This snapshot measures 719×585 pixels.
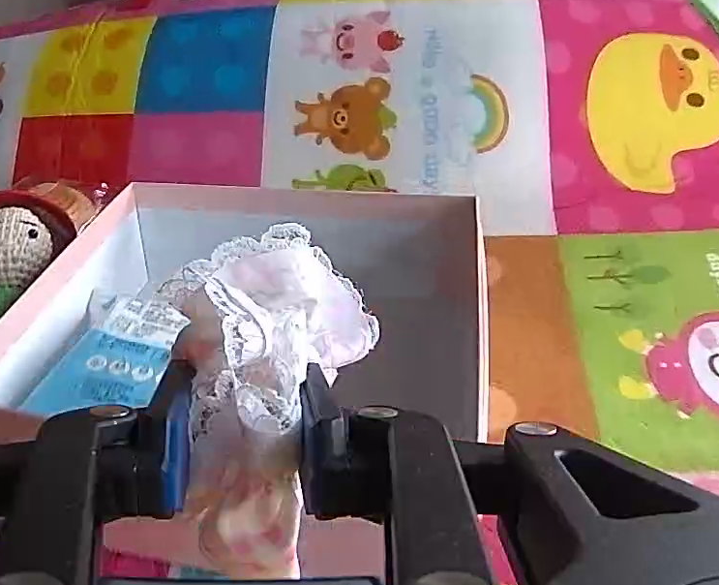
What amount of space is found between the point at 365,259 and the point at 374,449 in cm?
30.0

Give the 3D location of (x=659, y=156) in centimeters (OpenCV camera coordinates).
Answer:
(21.8, -9.0, 48.0)

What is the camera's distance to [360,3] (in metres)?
0.516

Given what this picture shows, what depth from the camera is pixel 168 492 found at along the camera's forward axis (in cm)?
9.7

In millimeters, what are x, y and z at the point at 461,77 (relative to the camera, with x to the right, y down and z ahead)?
(74, -148, 491)

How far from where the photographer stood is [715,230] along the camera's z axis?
0.442 metres

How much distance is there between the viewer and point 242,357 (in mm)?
125

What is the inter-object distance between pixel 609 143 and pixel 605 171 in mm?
21

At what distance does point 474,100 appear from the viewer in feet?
1.606

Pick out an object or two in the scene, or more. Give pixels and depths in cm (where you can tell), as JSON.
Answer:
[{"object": "lacy pink cloth", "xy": [279, 319], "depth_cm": 13.2}, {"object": "soft play mat", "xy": [666, 96], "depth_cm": 48.1}, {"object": "pink box", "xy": [463, 290]}]

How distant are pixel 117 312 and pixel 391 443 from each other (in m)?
0.251

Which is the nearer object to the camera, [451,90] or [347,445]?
[347,445]

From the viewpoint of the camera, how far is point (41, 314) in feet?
1.007

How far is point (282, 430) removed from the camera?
0.119 meters

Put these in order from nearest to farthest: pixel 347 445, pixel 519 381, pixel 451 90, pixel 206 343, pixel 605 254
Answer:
pixel 347 445 → pixel 206 343 → pixel 519 381 → pixel 605 254 → pixel 451 90

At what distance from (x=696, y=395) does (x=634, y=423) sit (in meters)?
0.043

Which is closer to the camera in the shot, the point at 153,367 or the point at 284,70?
the point at 153,367

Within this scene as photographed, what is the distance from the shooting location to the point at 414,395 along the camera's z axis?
1.119 ft
